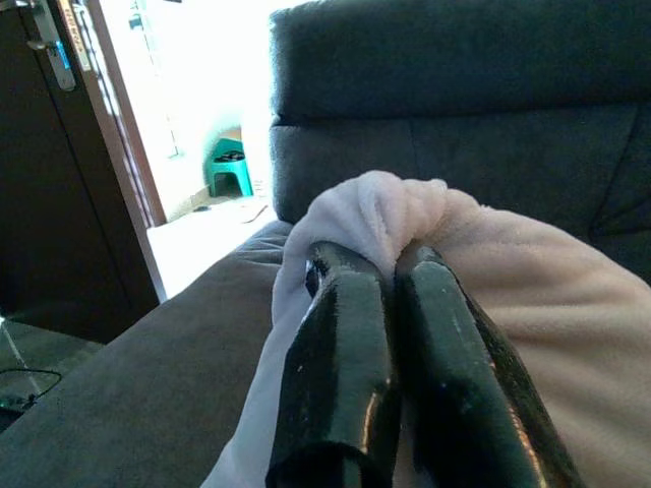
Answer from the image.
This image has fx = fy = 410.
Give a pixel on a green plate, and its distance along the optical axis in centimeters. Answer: I can't answer that: there isn't a green plate in the photo.
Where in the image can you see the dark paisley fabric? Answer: This photo doesn't show any dark paisley fabric.
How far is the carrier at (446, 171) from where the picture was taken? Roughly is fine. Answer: I can't spot any carrier.
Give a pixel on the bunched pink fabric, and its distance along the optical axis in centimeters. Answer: (381, 207), 10 cm
